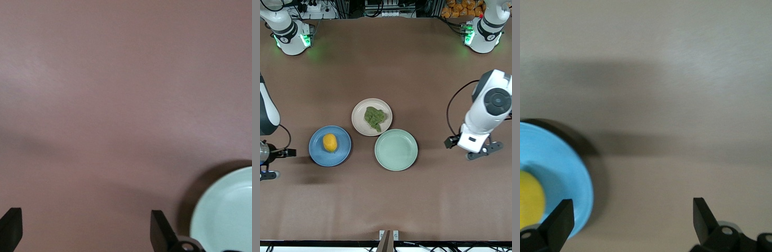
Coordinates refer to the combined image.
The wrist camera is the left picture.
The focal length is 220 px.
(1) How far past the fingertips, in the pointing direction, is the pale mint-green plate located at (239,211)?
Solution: about 6.6 inches
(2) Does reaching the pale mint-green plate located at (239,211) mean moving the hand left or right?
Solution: right
